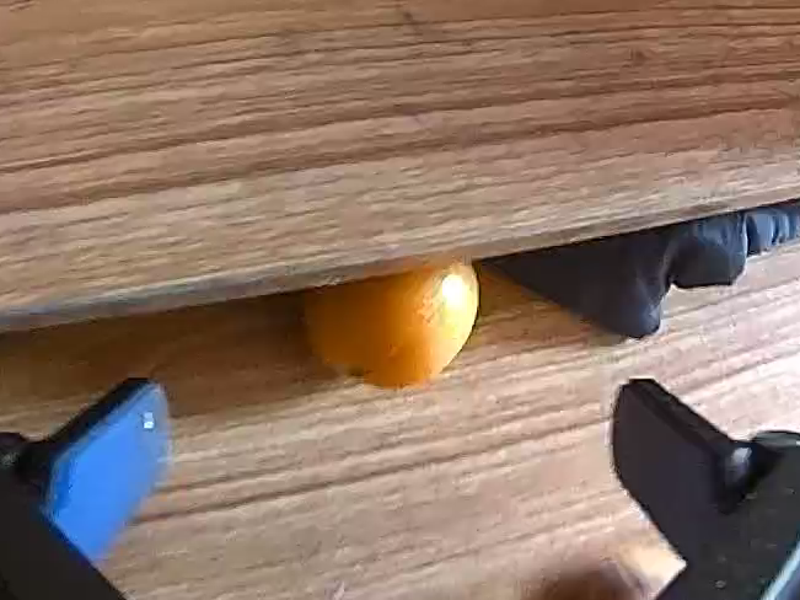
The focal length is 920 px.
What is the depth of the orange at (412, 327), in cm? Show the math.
Physical size ≈ 3.3 cm
Edges: (311, 351), (479, 312)
Size in pixels = sqrt((479 - 311)^2 + (351 - 312)^2) = 172 px
Distance from the camera = focal length * physical size / size in pixels = 920 * 3.3 / 172 = 17.7 cm
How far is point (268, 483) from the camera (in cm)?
17.5
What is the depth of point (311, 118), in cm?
13.3
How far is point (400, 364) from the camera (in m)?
0.17
